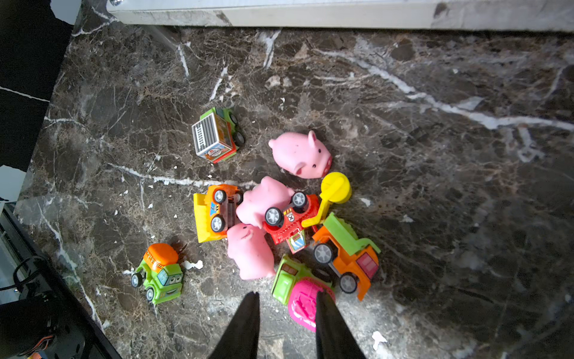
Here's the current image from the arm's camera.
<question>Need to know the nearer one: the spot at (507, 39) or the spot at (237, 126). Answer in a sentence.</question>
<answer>Of the spot at (507, 39) and the spot at (237, 126), nearest the camera position is the spot at (507, 39).</answer>
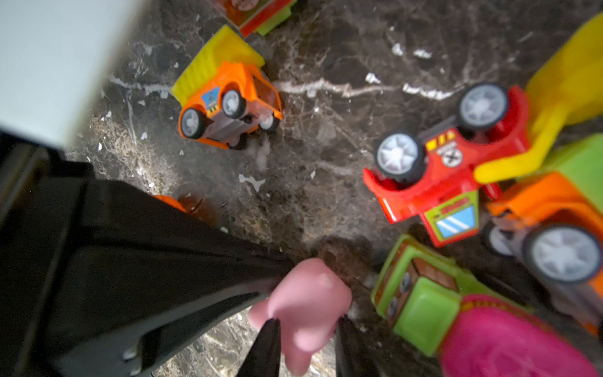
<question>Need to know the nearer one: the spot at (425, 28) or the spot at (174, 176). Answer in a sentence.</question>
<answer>Of the spot at (425, 28) and the spot at (174, 176), nearest the camera position is the spot at (425, 28).</answer>
